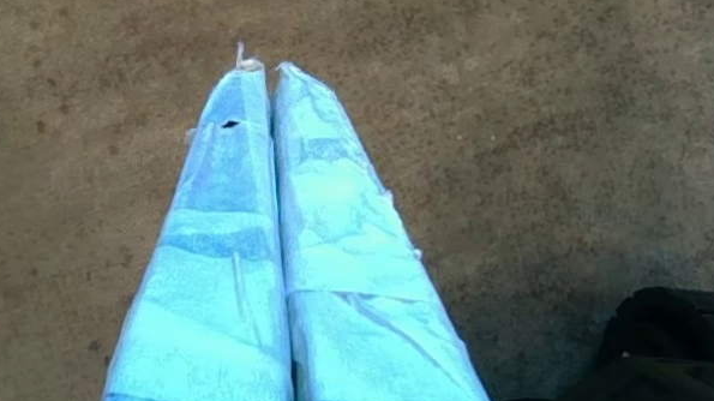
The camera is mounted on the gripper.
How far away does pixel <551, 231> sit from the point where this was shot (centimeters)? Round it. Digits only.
61
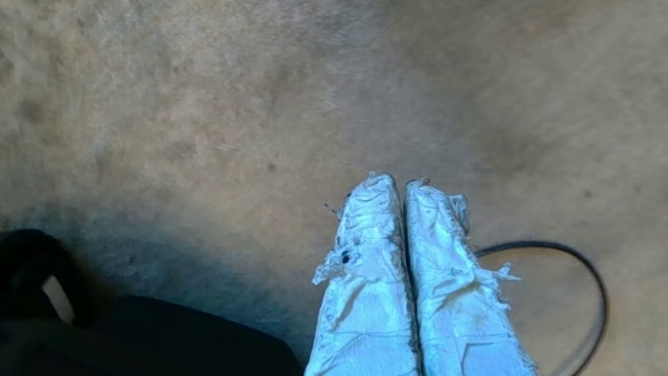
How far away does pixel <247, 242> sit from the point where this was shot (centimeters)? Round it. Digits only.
51
